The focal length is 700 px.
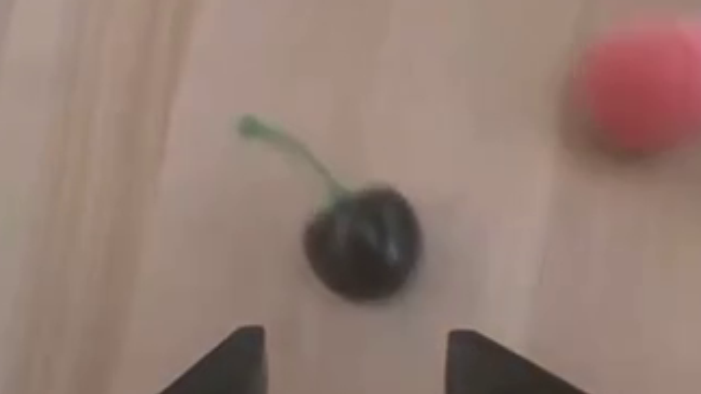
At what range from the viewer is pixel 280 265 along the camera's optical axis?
16.6 centimetres

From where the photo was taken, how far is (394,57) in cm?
17.7

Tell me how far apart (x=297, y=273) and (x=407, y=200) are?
32 mm

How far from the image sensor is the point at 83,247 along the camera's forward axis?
0.166 metres

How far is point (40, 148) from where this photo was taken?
0.560 ft

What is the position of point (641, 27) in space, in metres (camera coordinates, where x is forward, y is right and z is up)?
(0.157, 0.061, 0.035)

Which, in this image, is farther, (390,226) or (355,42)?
(355,42)

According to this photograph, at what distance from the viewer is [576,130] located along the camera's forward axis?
0.573ft

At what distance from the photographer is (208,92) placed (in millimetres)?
174

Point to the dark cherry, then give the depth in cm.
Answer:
(362,239), 14.8 cm

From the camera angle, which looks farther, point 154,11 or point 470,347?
point 154,11

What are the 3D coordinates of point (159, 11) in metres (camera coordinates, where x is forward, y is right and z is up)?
(0.178, -0.049, 0.046)

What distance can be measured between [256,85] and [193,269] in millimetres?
48

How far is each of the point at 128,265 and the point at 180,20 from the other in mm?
63

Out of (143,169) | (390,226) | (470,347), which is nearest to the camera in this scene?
(470,347)

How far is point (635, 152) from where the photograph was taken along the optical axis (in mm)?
173

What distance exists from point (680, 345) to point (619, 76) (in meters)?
0.063

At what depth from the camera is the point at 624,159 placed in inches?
6.84
